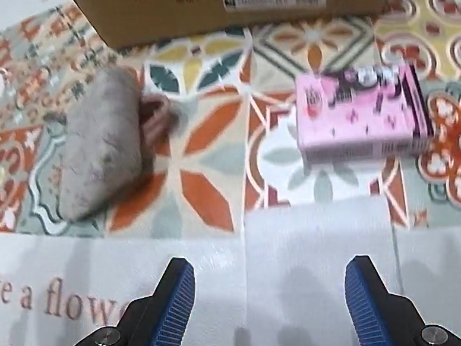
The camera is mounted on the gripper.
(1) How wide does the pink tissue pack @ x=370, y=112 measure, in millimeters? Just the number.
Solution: 68
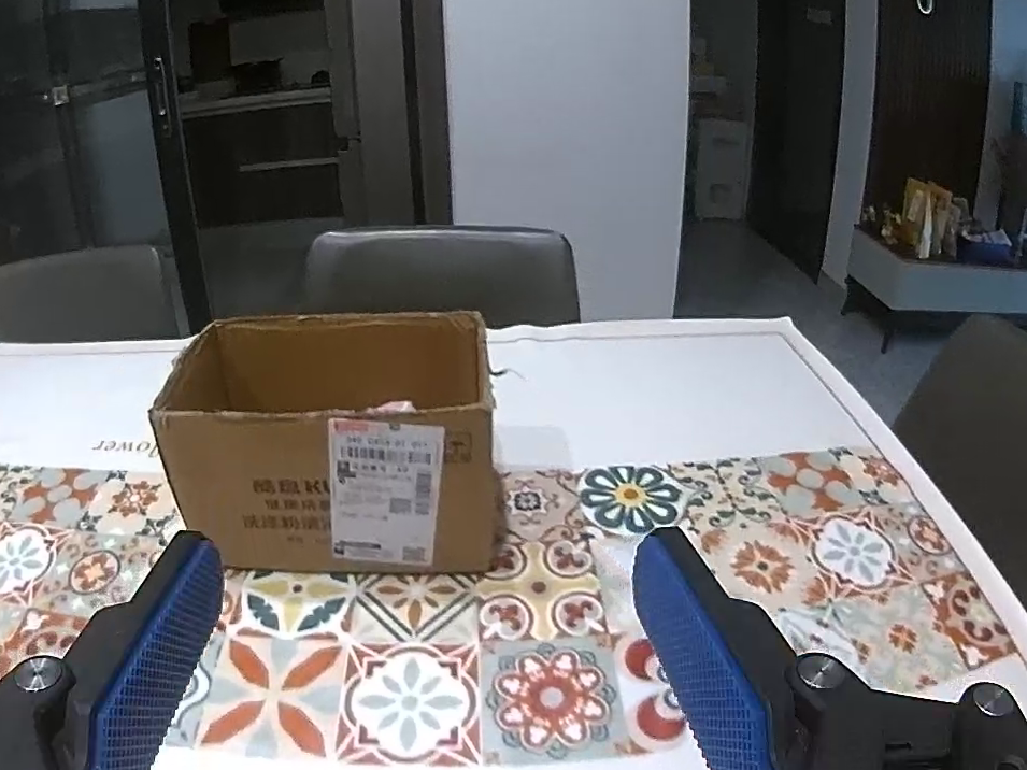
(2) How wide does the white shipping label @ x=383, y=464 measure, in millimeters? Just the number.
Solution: 71
